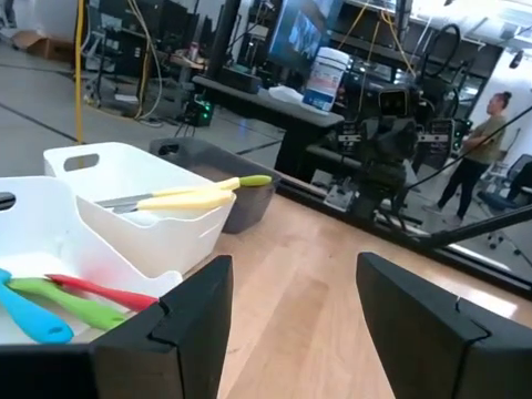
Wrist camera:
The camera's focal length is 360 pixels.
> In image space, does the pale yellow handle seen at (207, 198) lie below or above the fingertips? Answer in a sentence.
In the image, the pale yellow handle seen at (207, 198) is above the fingertips.
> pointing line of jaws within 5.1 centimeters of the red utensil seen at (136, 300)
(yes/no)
no
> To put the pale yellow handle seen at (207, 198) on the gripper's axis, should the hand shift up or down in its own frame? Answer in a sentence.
The gripper should go down.
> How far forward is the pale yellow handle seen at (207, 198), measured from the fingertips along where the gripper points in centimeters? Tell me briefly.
Approximately 30.2 centimeters.
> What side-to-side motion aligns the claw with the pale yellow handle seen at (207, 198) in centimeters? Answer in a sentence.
That's 7.1 centimeters to the left.
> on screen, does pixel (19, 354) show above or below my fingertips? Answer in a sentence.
Pixel (19, 354) appears below the fingertips in the image.
